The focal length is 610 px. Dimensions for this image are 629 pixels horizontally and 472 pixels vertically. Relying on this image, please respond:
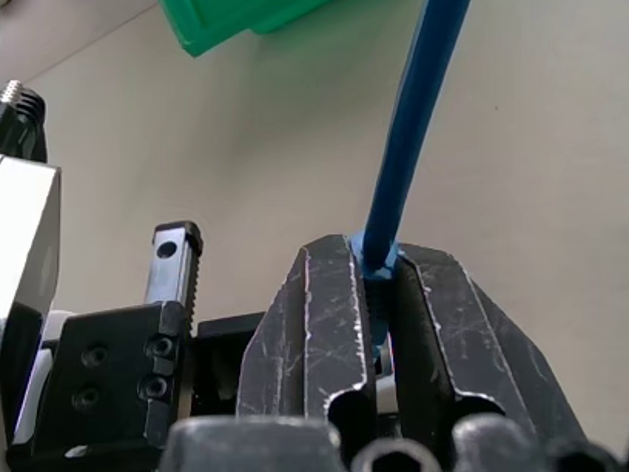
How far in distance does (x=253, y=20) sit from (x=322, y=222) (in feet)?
0.33

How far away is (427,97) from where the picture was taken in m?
0.08

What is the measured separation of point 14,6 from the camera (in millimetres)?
620

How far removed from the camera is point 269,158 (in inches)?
9.33

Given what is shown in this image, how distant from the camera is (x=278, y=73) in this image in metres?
0.26

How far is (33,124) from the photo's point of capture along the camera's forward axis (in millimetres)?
143

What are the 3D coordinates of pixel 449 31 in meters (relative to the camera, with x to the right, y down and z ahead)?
(0.017, -0.026, 0.076)

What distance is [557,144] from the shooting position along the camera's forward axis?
0.520ft

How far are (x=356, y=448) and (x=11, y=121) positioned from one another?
0.11m

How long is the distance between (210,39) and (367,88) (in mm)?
83

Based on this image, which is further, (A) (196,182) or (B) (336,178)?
(A) (196,182)

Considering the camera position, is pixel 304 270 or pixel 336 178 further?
pixel 336 178

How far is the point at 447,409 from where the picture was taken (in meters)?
0.06

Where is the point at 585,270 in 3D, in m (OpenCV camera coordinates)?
(0.063, 0.008, 0.140)

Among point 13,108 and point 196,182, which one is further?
point 196,182

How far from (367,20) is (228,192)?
85mm

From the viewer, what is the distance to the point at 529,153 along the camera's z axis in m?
0.16

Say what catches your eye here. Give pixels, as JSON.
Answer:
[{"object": "blue cable", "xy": [426, 91]}]
